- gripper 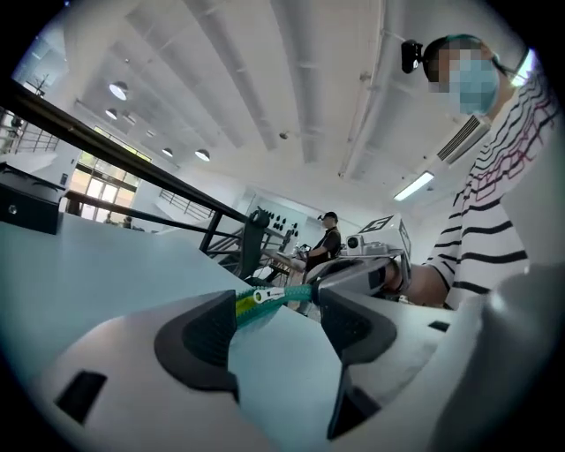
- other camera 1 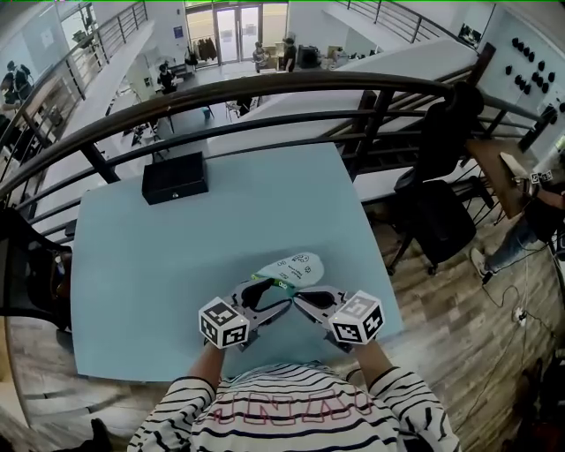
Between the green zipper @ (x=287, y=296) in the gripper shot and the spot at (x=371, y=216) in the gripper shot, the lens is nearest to the green zipper @ (x=287, y=296) in the gripper shot.
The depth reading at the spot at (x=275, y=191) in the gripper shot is 4.54 metres.
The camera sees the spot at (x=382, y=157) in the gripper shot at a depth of 2.60 metres.
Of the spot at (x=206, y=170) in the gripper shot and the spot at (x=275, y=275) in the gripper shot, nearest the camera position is the spot at (x=275, y=275) in the gripper shot.
